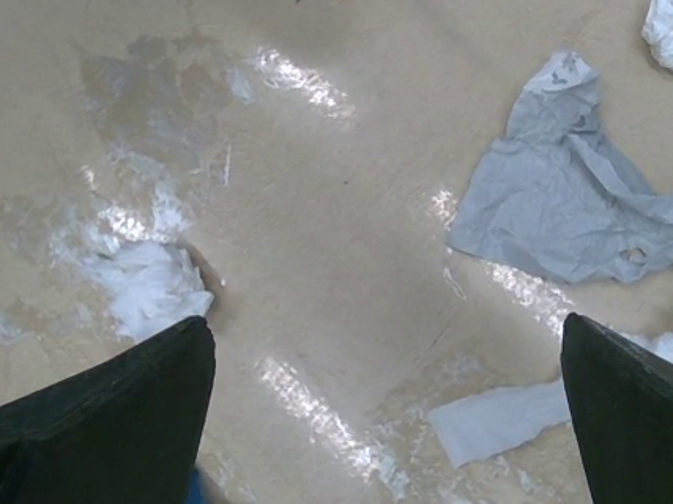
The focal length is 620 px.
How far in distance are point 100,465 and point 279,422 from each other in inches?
8.28

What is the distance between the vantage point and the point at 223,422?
0.303m

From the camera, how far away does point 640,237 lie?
0.268 meters

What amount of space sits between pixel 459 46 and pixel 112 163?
180 mm

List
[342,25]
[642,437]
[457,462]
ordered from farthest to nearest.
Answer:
[342,25] → [457,462] → [642,437]

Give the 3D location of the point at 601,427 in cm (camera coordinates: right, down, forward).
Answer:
(5.2, 3.4, 11.6)

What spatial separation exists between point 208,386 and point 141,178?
0.631 feet

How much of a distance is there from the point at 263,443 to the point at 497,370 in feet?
0.380

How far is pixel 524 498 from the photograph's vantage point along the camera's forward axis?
0.908 ft

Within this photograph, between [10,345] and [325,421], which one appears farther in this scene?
[10,345]

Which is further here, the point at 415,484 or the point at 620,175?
the point at 415,484

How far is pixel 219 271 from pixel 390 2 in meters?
0.154

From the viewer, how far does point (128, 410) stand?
10.3 centimetres

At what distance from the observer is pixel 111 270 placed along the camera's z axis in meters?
0.301

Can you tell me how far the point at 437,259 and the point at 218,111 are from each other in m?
0.130

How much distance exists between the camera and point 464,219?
0.926ft

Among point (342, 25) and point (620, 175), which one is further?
point (342, 25)

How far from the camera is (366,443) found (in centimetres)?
29.0

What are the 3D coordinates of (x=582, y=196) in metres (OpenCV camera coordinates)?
(0.111, -0.025, 0.271)

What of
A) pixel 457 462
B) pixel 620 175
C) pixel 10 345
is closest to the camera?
pixel 620 175

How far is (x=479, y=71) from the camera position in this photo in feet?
0.950

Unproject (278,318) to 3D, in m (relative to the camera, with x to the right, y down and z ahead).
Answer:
(-0.027, 0.032, 0.301)

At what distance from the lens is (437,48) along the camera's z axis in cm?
29.4
